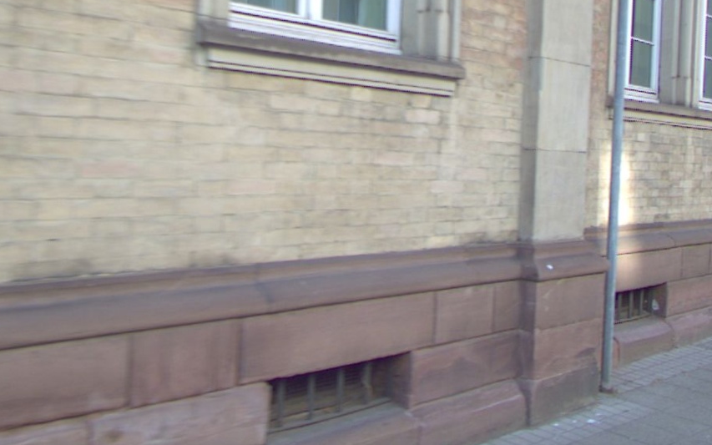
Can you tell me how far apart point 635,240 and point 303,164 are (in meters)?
3.39

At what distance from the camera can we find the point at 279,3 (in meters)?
3.89

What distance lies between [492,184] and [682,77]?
3.18m

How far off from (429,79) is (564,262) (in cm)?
131

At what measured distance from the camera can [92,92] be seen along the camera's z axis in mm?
2702

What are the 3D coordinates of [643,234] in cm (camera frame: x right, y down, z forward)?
(207, 8, 617)

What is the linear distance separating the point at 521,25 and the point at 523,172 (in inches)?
30.0

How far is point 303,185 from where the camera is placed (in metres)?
3.42

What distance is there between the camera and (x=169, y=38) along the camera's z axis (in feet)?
9.56

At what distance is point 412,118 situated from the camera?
12.8 feet

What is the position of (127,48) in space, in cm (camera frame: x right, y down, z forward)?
(-79, -58, 279)

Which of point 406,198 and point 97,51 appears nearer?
point 97,51

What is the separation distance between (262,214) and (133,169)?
599 mm

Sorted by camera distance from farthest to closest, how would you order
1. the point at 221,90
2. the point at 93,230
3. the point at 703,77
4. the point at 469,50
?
the point at 703,77, the point at 469,50, the point at 221,90, the point at 93,230

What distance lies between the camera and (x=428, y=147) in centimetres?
396

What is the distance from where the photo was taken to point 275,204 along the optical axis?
11.0 ft

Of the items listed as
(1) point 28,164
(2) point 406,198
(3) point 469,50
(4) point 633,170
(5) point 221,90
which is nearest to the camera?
(1) point 28,164

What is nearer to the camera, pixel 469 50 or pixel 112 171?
pixel 112 171

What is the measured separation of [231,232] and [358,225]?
0.70 metres

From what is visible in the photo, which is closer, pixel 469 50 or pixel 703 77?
pixel 469 50

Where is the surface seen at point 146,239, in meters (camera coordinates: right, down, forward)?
(-0.74, 0.06, 2.90)

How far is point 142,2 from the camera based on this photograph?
9.22 ft

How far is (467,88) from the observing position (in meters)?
4.17
